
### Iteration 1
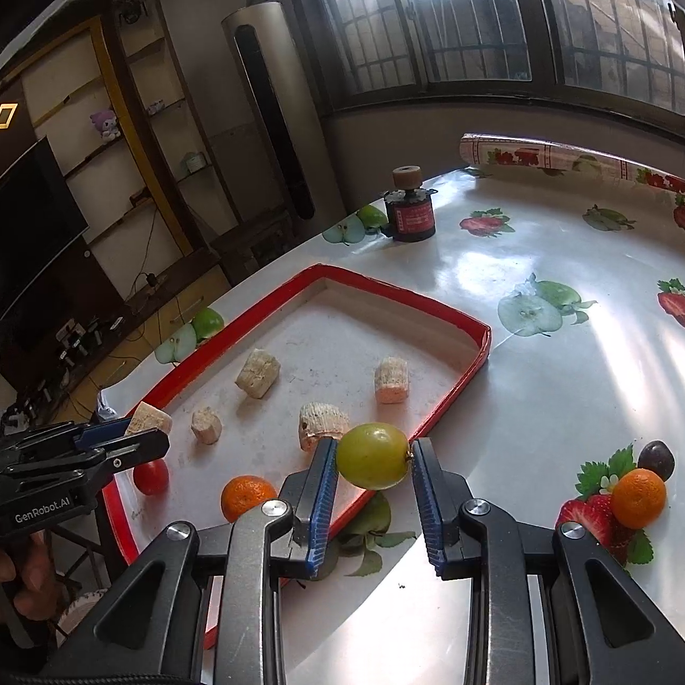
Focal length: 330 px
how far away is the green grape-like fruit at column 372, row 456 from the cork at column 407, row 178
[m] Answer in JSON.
{"result_m": 0.328}
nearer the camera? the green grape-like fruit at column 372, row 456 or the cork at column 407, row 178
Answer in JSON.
{"result": "green grape-like fruit"}

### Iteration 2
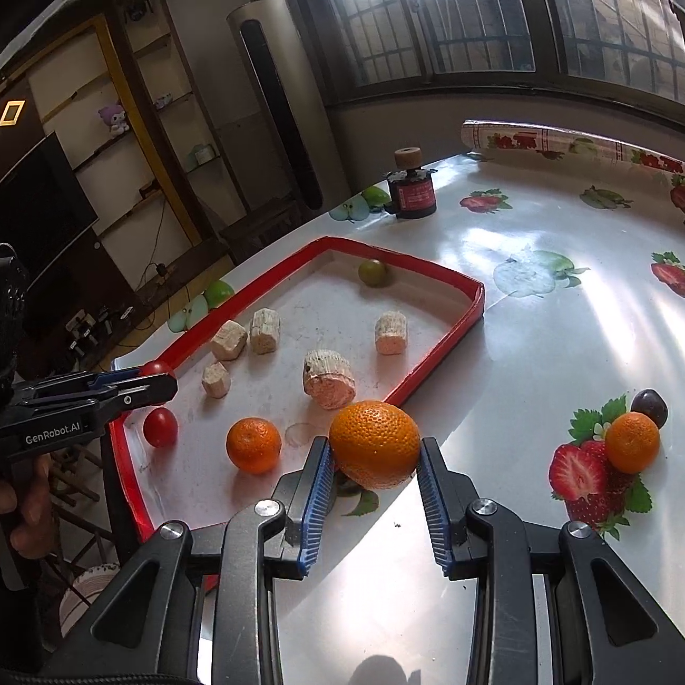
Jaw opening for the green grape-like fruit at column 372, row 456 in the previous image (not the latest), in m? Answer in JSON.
{"result_m": 0.026}
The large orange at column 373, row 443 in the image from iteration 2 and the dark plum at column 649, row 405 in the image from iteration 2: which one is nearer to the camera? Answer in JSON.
{"result": "large orange"}
